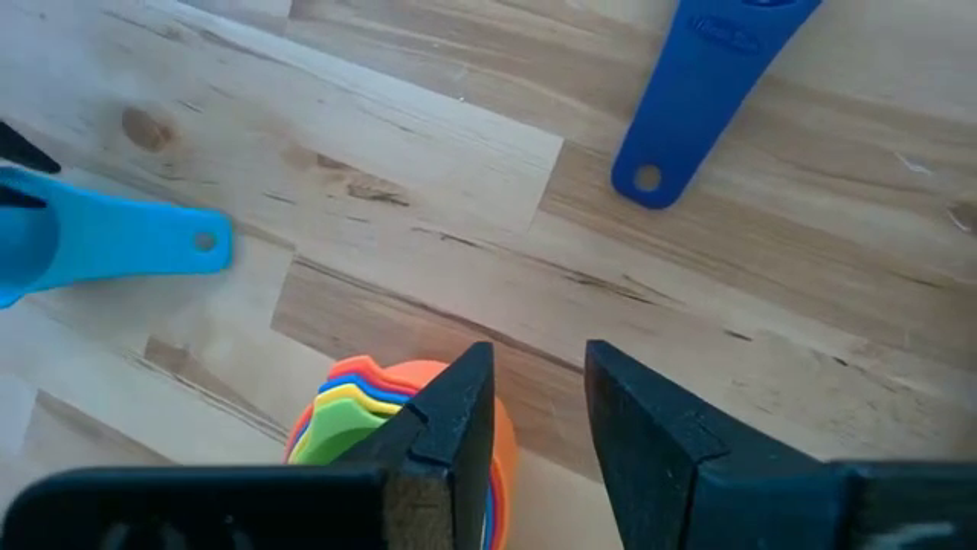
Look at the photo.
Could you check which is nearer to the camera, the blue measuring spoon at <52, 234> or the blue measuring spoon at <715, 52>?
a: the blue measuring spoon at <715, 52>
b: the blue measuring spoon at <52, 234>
a
